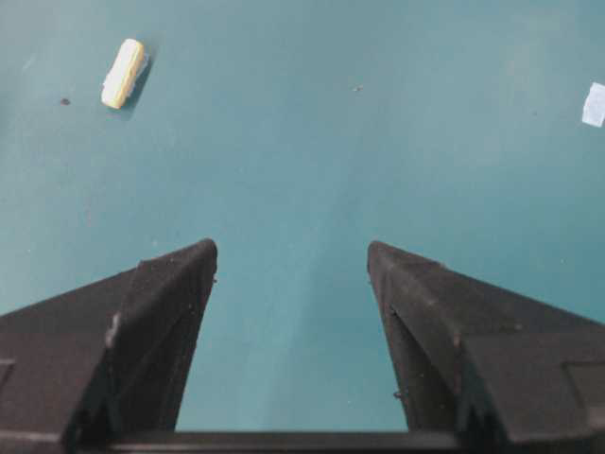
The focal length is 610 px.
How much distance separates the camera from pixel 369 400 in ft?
0.716

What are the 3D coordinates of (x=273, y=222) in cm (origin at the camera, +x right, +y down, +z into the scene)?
(-0.9, -0.4, 21.9)

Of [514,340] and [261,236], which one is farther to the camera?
[261,236]

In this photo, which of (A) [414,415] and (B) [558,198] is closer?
(A) [414,415]

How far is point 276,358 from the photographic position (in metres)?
0.215

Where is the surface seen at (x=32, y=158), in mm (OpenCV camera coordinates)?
(-90, -26, 209)

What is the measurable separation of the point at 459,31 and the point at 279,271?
11.6cm

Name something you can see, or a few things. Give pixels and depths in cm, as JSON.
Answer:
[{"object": "rod", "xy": [123, 73], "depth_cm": 20.8}]

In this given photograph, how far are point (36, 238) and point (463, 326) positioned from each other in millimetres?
165

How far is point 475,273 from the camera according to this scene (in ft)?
0.747

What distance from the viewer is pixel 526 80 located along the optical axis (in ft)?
0.782

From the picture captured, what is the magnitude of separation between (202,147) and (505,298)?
0.467 feet

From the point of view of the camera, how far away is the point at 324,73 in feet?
0.741

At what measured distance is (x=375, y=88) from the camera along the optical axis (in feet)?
0.750

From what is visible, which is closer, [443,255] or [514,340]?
[514,340]

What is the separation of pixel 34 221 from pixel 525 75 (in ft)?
0.620

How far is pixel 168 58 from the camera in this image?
0.217 metres

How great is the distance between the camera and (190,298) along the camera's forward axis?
130 millimetres
